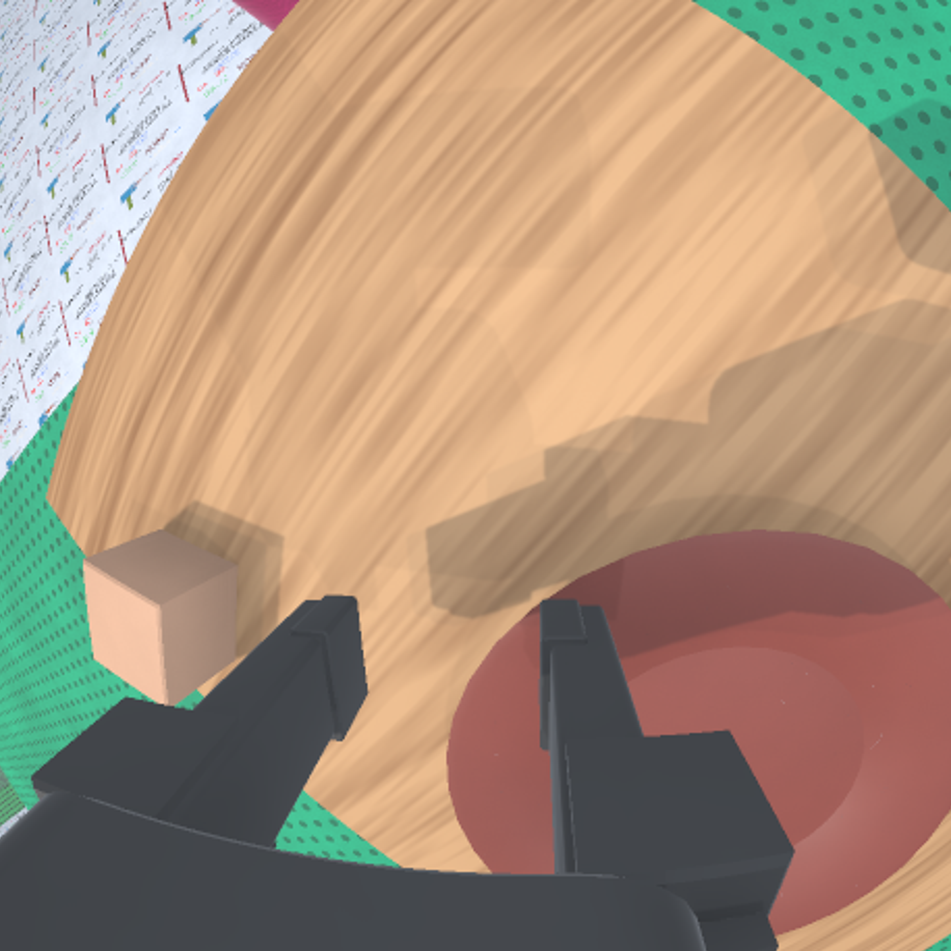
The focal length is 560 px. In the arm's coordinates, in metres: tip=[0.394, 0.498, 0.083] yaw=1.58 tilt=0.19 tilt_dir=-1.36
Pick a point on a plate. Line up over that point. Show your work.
Plate: at (767, 667)
Spot straight below the gripper: (480, 605)
Offset right in the picture ≈ 0.078 m
Offset up in the picture ≈ -0.013 m
Picture right, in the arm's axes = (cos(yaw), sin(yaw)) = (cos(1.58), sin(1.58)) = (-0.009, 1.000)
Picture up, in the arm's axes = (-sin(yaw), cos(yaw)) = (-1.000, -0.009)
Move = offset right × picture right + offset up × picture up = 0.078 × (-0.009, 1.000) + (-0.013) × (-1.000, -0.009) = (0.012, 0.078) m
Target = tip + move = (0.394, 0.498) + (0.012, 0.078) = (0.406, 0.576) m
Length of the move = √(0.012² + 0.078²) = 0.079 m
Lined up before moving (within 0.02 m)? 0.079 ≥ 0.02, so no
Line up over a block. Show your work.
Block: at (162, 613)
Spot straight below the gripper: (480, 605)
Offset right in the picture ≈ -0.084 m
Offset up in the picture ≈ 0.002 m
Picture right, in the arm's axes = (cos(yaw), sin(yaw)) = (cos(1.58), sin(1.58)) = (-0.009, 1.000)
Picture up, in the arm's axes = (-sin(yaw), cos(yaw)) = (-1.000, -0.009)
Move = offset right × picture right + offset up × picture up = -0.084 × (-0.009, 1.000) + 0.002 × (-1.000, -0.009) = (-0.001, -0.084) m
Target = tip + move = (0.394, 0.498) + (-0.001, -0.084) = (0.393, 0.414) m
Length of the move = √((-0.001)² + (-0.084)²) = 0.084 m
Lined up before moving (within 0.02 m)? 0.084 ≥ 0.02, so no
